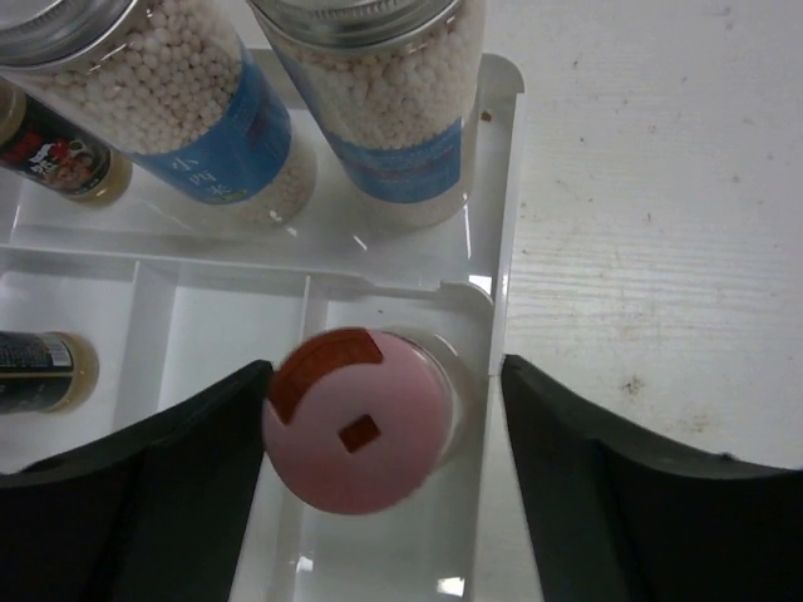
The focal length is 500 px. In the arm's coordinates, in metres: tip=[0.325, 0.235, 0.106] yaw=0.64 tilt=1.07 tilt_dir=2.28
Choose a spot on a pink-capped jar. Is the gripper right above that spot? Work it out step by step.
Pink-capped jar: pixel (360, 434)
Going straight down, the gripper lands at: (387, 369)
Gap right in the picture ≈ -0.003 m
Gap up in the picture ≈ -0.018 m
Picture right, in the arm's axes = (cos(yaw), sin(yaw)) = (cos(0.64), sin(0.64)) = (0.802, 0.597)
Picture up, in the arm's axes = (-sin(yaw), cos(yaw)) = (-0.597, 0.802)
Move = gap right * picture right + gap up * picture up = -0.003 * (0.802, 0.597) + (-0.018) * (-0.597, 0.802) = (0.008, -0.016) m
New position = tip + move = (0.325, 0.235) + (0.008, -0.016) = (0.333, 0.219) m
Length of the move = sqrt(0.008^2 + (-0.016)^2) = 0.018 m
Lined up (within 0.02 m)? 0.018 < 0.02, so yes
